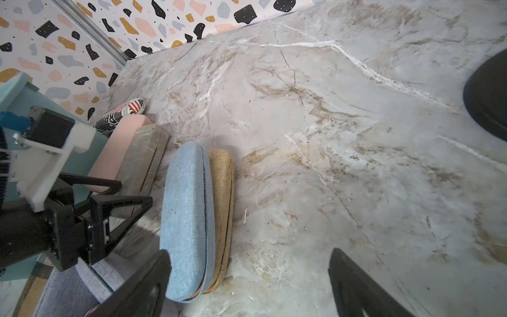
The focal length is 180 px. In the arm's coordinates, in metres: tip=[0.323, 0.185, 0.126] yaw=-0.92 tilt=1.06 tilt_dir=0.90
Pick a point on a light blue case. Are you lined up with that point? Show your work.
Light blue case: at (187, 226)
Going straight down, the gripper lands at: (292, 266)
Gap right in the image ≈ -0.082 m
Gap up in the image ≈ 0.029 m
Image right, in the arm's axes = (cos(yaw), sin(yaw)) = (cos(-0.92), sin(-0.92)) = (0.606, -0.796)
Image up, in the arm's axes = (-sin(yaw), cos(yaw)) = (0.796, 0.606)
Move = gap right × image right + gap up × image up = -0.082 × (0.606, -0.796) + 0.029 × (0.796, 0.606) = (-0.027, 0.083) m
New position = tip + move = (0.323, 0.185) + (-0.027, 0.083) = (0.296, 0.268) m
Length of the move = √((-0.027)² + 0.083²) = 0.087 m
Lined up (within 0.02 m)? 0.087 ≥ 0.02, so no
